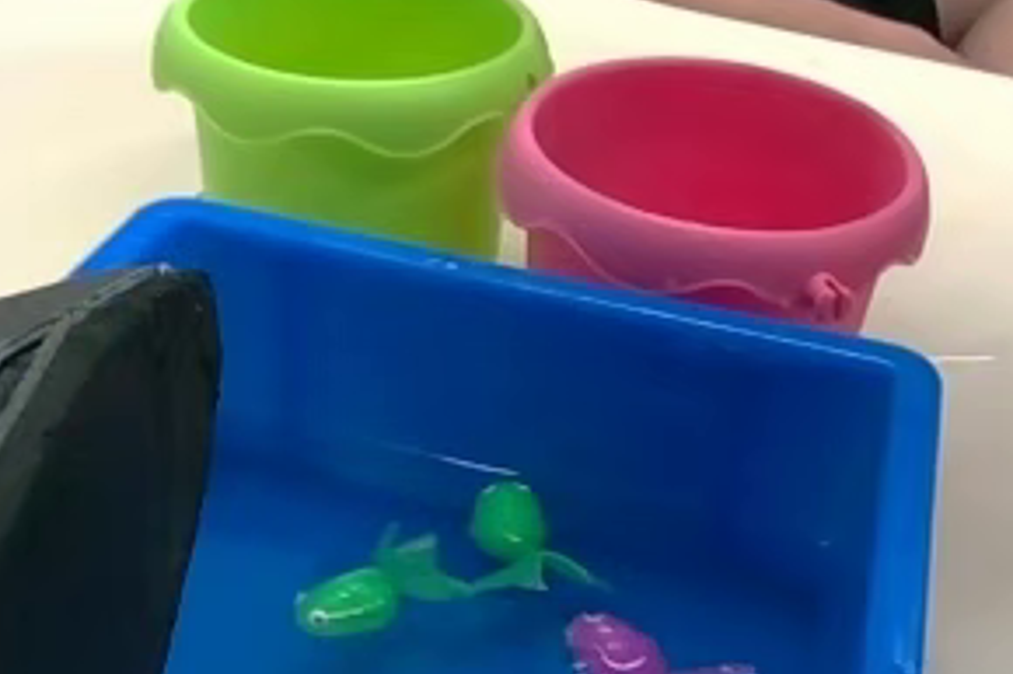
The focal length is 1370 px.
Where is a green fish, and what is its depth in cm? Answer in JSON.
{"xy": [351, 605], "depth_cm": 30.6}
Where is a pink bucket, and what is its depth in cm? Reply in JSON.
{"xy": [731, 186], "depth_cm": 40.4}
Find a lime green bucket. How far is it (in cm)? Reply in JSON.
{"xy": [351, 85], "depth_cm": 36.0}
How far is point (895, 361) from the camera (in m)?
0.294
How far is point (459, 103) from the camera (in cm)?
37.1
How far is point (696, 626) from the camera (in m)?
0.312
